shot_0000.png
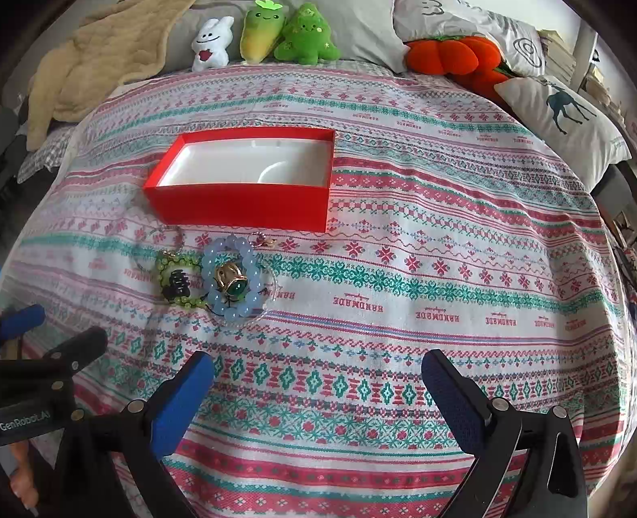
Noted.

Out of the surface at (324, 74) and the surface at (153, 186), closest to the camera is the surface at (153, 186).
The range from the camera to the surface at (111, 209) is 228 mm.
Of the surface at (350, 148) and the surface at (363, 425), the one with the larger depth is the surface at (350, 148).
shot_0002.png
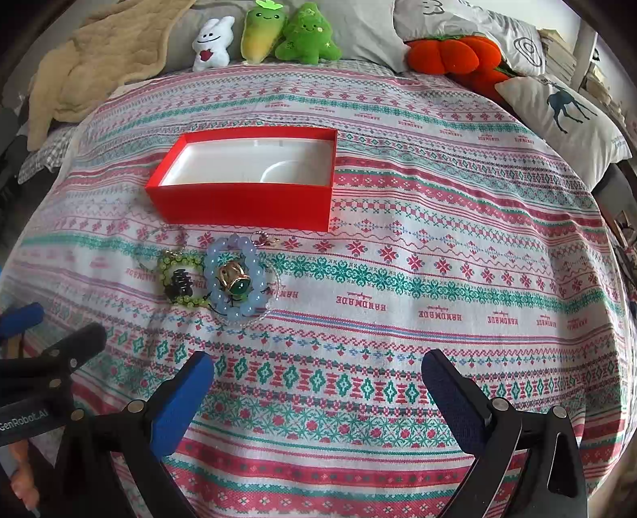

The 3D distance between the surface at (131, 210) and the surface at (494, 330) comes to 404 mm.
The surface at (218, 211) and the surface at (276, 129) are 106 mm apart.
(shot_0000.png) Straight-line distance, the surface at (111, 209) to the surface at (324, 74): 421 mm.
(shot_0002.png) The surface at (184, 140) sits 239 mm from the camera.
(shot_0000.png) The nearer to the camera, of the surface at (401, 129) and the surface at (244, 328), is the surface at (244, 328).
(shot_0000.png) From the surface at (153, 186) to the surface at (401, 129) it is 353 mm.
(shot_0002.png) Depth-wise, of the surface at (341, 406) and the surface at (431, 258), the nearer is the surface at (341, 406).
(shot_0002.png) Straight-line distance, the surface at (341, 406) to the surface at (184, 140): 310 mm.
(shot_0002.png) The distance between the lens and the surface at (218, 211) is 216 mm.
